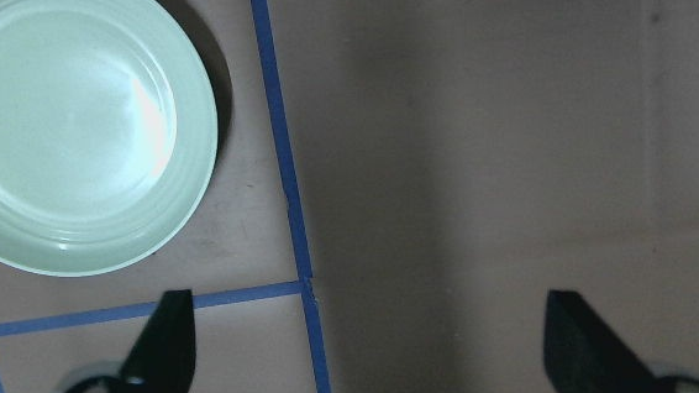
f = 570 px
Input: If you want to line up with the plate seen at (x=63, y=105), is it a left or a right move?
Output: left
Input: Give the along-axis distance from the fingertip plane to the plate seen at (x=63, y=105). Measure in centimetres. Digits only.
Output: 21.1
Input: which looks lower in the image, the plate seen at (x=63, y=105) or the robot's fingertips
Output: the robot's fingertips
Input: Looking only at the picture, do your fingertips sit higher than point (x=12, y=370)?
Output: yes
